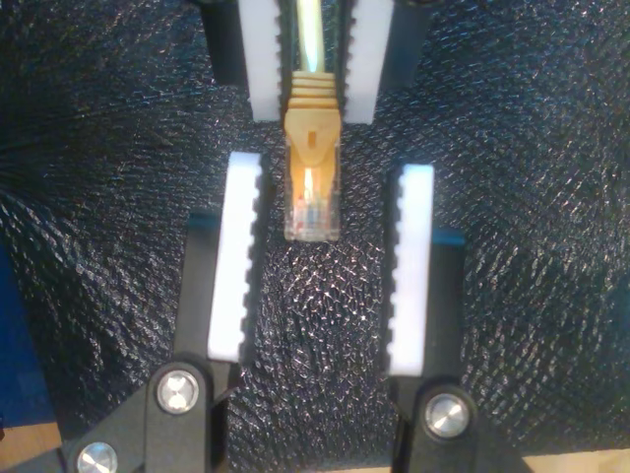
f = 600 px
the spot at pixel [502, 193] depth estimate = 0.445 meters.
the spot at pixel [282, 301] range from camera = 0.479 meters.
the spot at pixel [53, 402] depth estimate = 0.518 meters.
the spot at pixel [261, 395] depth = 0.505 meters.
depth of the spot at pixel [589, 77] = 0.419 meters.
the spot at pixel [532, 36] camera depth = 0.410 meters.
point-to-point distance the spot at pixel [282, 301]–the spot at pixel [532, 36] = 0.263 meters.
